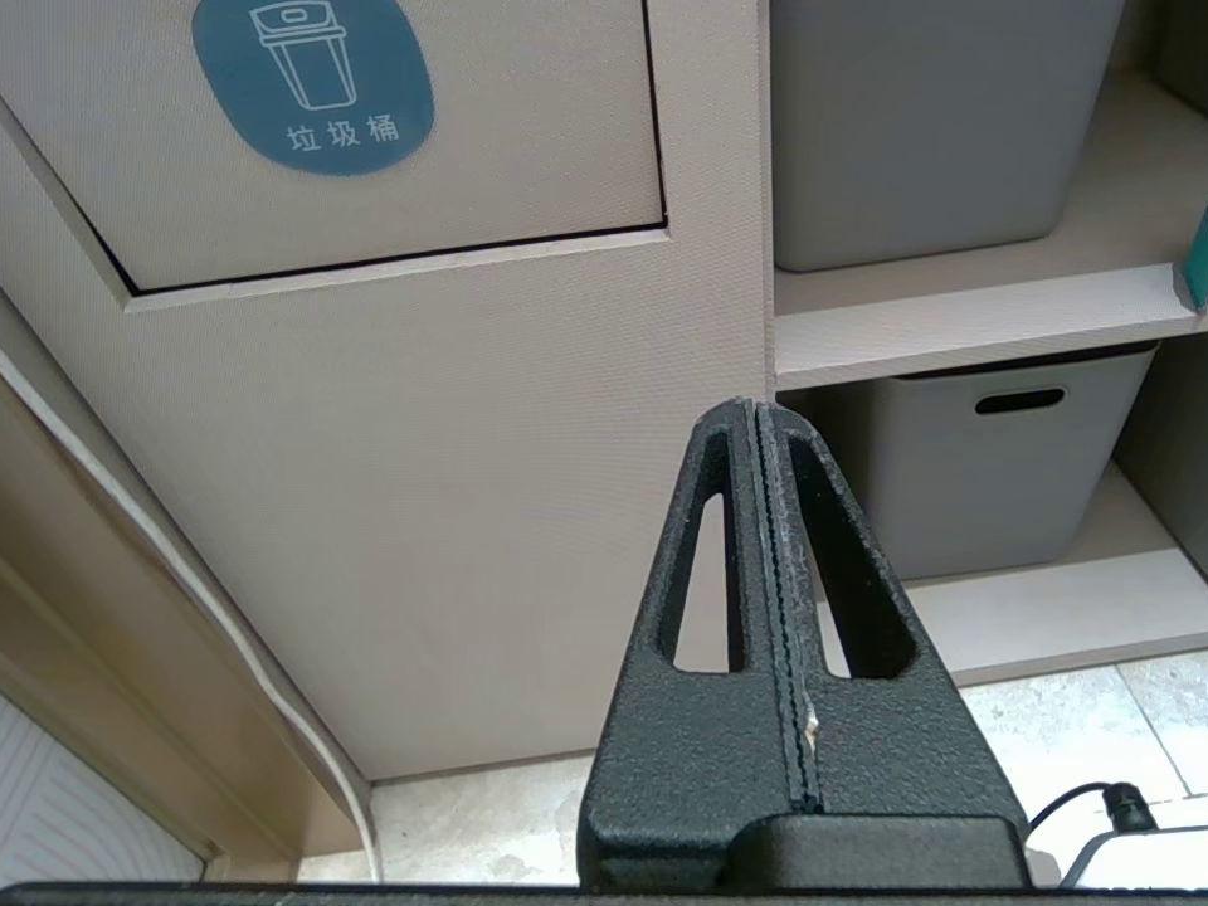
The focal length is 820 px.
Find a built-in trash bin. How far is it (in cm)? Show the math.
Position in the image: (481, 127)
Edges: (37, 146), (656, 146)
Size in pixels = 656 - 37 = 619 px
Actual size ≈ 29.7 cm
Depth = focal length * actual size / size in pixels = 820 * 29.7 / 619 = 39.3 cm
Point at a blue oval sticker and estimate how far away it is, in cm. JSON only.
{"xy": [313, 82], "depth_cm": 38.0}
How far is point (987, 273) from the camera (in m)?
0.602
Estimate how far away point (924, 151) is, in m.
0.553
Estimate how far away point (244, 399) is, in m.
0.490
